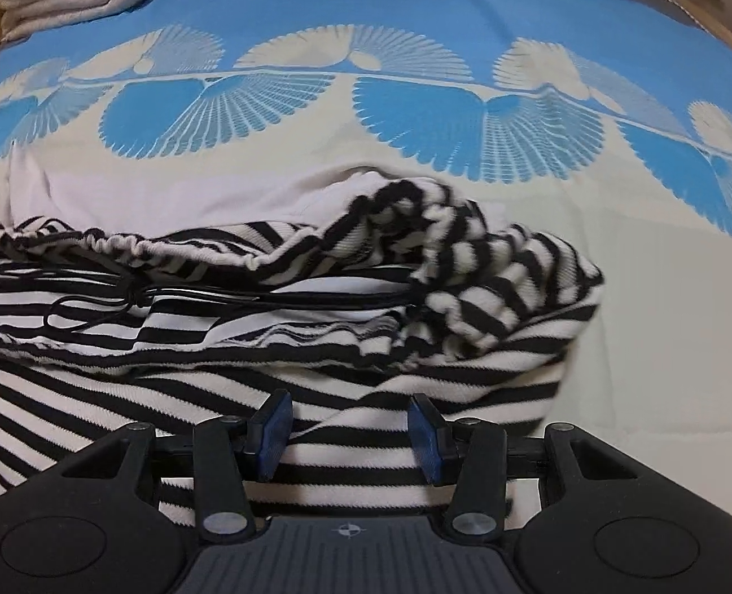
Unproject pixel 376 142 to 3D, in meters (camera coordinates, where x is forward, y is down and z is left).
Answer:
(0.337, -0.129, -0.010)

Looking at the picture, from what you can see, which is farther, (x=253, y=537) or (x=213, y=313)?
(x=213, y=313)

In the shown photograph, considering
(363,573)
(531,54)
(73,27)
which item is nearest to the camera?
(363,573)

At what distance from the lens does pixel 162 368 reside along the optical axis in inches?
6.24

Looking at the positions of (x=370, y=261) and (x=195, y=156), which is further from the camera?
(x=195, y=156)

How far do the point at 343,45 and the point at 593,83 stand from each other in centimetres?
30.9

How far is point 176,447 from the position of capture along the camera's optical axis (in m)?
0.084

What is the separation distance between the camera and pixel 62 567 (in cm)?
3.7

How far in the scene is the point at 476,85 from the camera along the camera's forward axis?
392 mm

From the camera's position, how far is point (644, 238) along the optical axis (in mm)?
280

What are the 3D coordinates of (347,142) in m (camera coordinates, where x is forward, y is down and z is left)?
(0.337, -0.129, 0.014)

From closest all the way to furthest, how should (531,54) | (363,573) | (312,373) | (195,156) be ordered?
1. (363,573)
2. (312,373)
3. (195,156)
4. (531,54)

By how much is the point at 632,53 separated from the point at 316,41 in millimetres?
492

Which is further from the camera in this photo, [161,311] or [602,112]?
[602,112]

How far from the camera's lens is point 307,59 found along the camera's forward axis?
427mm

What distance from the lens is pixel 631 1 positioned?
690 mm

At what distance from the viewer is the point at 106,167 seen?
33.3 cm

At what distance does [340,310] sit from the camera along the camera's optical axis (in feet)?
0.555

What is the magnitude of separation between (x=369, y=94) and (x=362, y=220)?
0.265 metres

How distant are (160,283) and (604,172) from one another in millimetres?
353

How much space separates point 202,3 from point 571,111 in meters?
0.626

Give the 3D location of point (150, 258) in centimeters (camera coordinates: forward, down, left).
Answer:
(17.4, -1.8, 9.7)

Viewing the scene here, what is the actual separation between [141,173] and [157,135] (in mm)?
60
